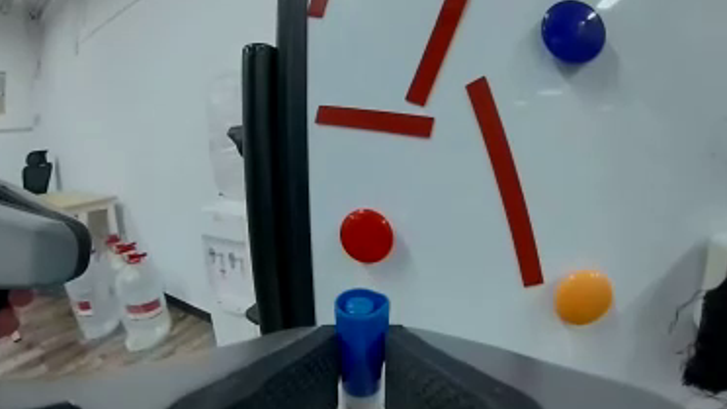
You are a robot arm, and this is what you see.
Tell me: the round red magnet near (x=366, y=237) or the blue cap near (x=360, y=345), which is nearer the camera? Closer: the blue cap
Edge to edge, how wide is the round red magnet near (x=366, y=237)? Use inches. Maybe 1.1 inches.
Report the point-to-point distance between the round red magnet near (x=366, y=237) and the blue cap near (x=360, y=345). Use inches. Straight line: 2.4 inches.
